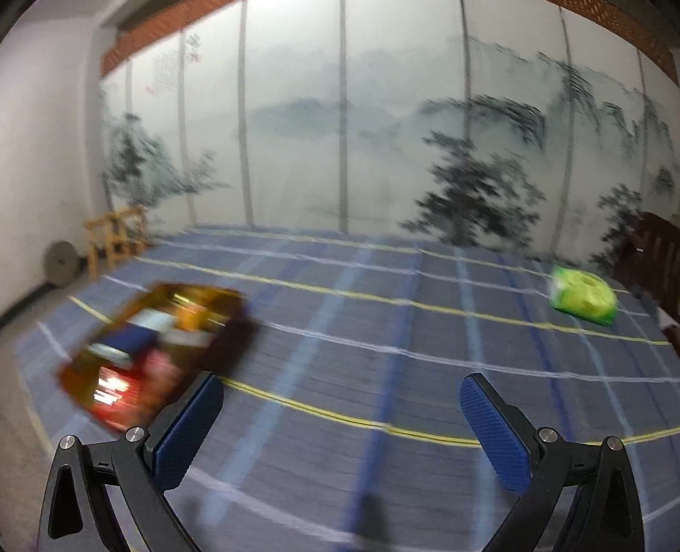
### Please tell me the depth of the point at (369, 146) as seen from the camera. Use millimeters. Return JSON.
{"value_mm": 1056}

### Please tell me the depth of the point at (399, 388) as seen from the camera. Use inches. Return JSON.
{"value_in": 10.7}

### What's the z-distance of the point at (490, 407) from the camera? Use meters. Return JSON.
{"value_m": 0.080}

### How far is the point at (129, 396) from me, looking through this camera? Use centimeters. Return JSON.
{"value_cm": 21.3}

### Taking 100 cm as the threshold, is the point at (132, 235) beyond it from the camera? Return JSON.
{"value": true}

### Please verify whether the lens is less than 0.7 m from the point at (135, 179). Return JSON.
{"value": false}

